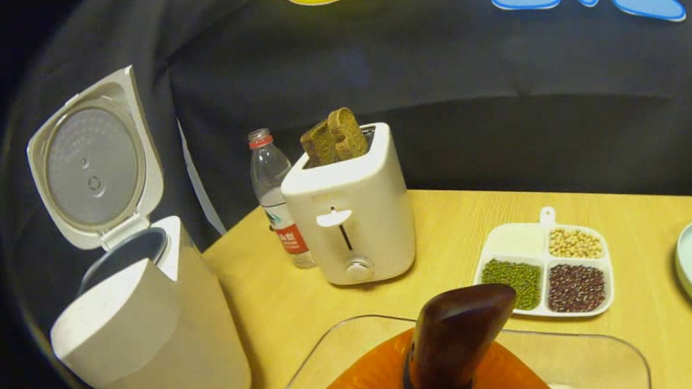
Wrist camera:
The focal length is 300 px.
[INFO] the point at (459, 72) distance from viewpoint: 40.2 centimeters
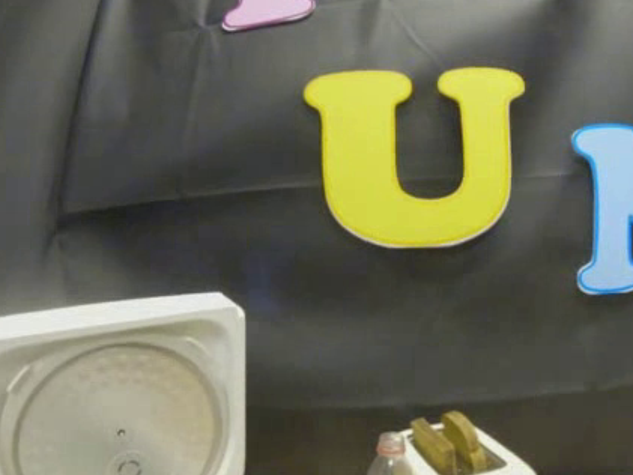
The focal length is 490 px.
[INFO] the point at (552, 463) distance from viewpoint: 67.6 centimeters
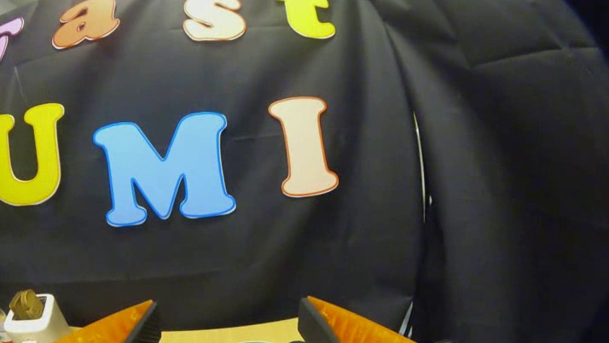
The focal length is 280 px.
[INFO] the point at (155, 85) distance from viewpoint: 62.0 centimeters
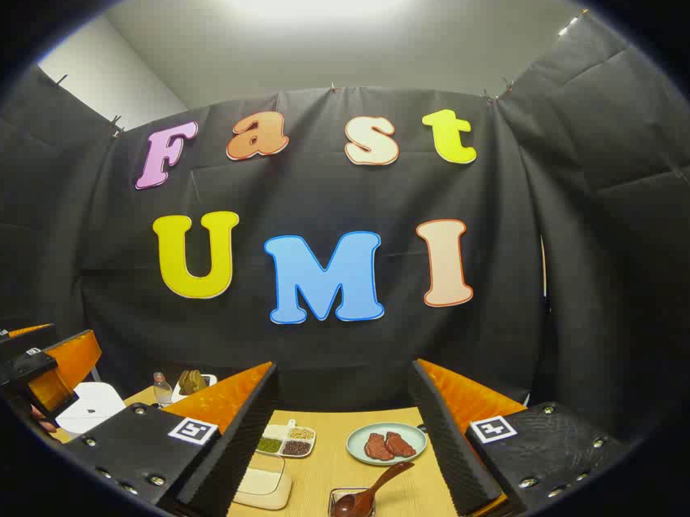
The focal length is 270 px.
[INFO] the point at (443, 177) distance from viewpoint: 83.2 centimeters
